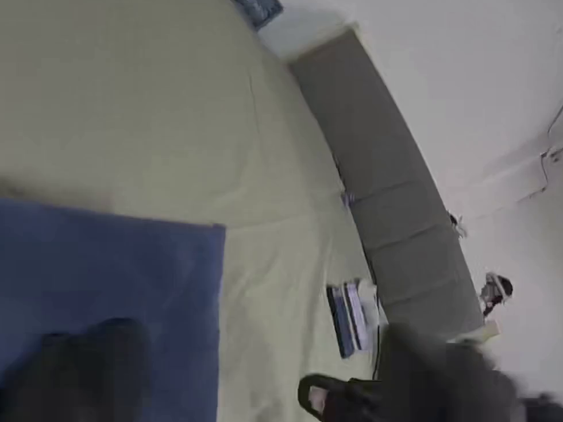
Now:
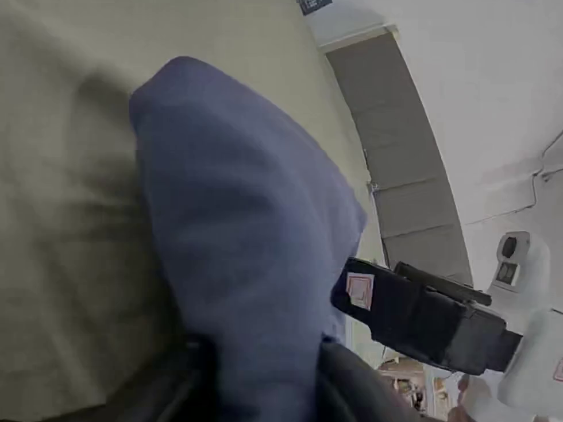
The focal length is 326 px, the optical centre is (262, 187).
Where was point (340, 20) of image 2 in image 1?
[297, 27]
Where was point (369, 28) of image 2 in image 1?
[329, 29]
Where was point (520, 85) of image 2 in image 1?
[507, 64]
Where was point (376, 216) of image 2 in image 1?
[351, 231]
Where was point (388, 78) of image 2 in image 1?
[353, 78]
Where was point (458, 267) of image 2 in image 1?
[452, 274]
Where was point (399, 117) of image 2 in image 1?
[369, 118]
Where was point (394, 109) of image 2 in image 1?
[364, 111]
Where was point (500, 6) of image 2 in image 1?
out of view
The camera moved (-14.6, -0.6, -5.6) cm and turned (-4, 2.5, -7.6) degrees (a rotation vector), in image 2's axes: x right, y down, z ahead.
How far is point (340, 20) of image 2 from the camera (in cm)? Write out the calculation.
Match in image 1: (297, 27)
Lens distortion: too large to triangulate
Estimated depth ≈ 120.3 cm
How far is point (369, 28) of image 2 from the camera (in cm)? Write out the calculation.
Match in image 1: (329, 29)
Lens distortion: too large to triangulate
Estimated depth ≈ 123.2 cm
